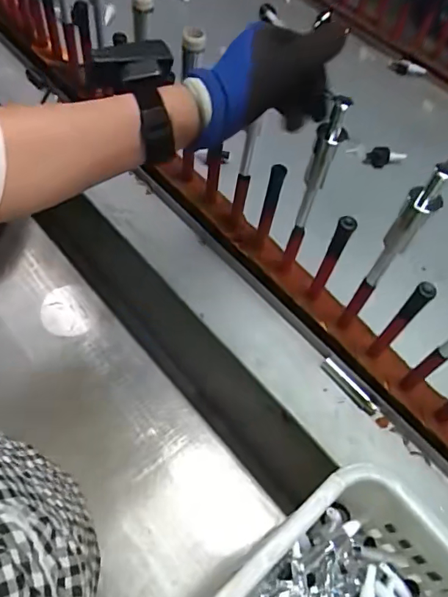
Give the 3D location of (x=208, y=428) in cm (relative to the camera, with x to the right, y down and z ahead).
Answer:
(-2.3, 19.5, 70.0)

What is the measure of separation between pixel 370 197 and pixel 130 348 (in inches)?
20.39

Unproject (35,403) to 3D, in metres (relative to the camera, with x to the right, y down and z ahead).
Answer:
(-0.281, 0.157, 0.693)

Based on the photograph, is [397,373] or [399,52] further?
[399,52]

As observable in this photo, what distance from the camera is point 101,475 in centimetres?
64.6

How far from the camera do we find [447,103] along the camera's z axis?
976 mm

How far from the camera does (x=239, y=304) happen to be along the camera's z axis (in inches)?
23.98

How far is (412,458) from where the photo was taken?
1.728 feet

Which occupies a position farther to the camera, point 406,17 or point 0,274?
point 406,17

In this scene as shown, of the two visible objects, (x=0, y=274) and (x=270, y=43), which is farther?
(x=0, y=274)

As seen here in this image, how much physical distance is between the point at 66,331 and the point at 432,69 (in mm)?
958

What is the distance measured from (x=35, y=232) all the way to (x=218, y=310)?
431mm

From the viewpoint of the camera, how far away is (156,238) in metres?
0.662

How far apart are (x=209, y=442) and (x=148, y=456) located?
0.298 ft

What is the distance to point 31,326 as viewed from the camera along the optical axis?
2.484 ft

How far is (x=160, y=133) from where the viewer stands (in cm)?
38.4

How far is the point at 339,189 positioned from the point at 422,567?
0.625m

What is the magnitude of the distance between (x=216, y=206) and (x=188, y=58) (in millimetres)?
197

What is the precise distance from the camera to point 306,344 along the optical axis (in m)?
0.582

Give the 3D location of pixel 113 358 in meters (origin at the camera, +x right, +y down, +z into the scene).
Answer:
(-0.175, 0.094, 0.737)

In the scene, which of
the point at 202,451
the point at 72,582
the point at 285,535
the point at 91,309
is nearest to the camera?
the point at 72,582

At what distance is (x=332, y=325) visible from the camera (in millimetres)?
600

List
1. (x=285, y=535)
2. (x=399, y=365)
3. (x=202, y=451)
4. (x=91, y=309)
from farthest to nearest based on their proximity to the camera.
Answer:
(x=91, y=309) → (x=202, y=451) → (x=399, y=365) → (x=285, y=535)
